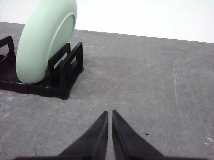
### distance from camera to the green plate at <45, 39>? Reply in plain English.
The distance from the camera to the green plate at <45, 39> is 223 mm.

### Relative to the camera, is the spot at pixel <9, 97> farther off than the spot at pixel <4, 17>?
No.

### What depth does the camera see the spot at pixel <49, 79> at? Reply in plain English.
The estimated depth of the spot at pixel <49, 79> from the camera is 290 mm.

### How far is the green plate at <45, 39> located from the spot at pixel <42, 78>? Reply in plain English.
The spot at pixel <42, 78> lies at a distance from the green plate at <45, 39> of about 87 mm.

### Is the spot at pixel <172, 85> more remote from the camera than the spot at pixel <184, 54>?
No.

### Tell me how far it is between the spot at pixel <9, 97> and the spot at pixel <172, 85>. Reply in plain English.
Straight-line distance, the spot at pixel <9, 97> to the spot at pixel <172, 85>: 353 mm.

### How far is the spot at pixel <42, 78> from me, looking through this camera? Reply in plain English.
In camera coordinates, the spot at pixel <42, 78> has a depth of 282 mm.

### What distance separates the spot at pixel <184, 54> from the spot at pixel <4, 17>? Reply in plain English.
The distance from the spot at pixel <184, 54> to the spot at pixel <4, 17> is 780 mm.

